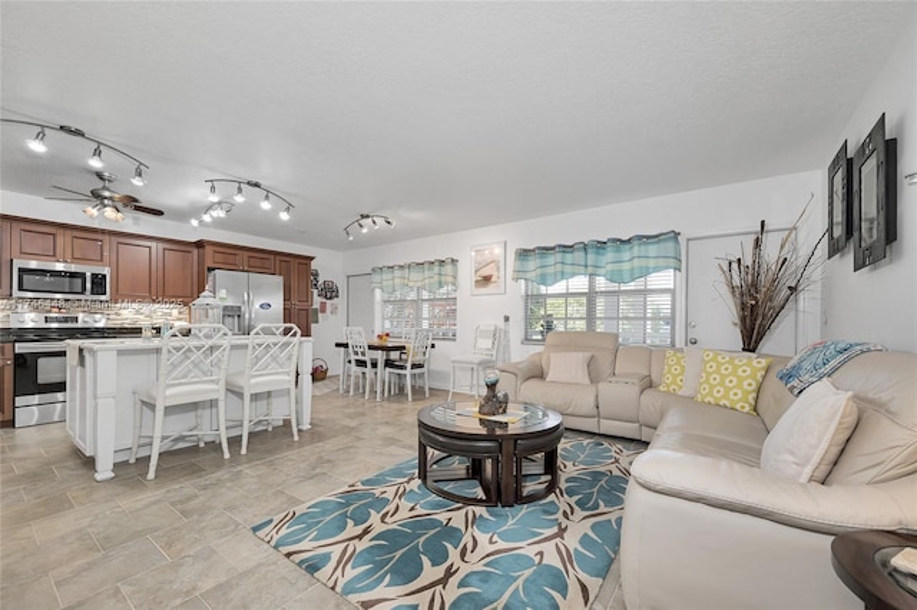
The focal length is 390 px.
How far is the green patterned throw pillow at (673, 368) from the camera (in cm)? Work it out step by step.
Endpoints: (678, 349), (670, 393)
Physical size ≈ 39.7 cm
Size in pixels = √((678 - 670)² + (393 - 349)²) = 45 px
Distance from the camera = focal length · physical size / size in pixels = 390 · 39.7 / 45 = 344.1 cm
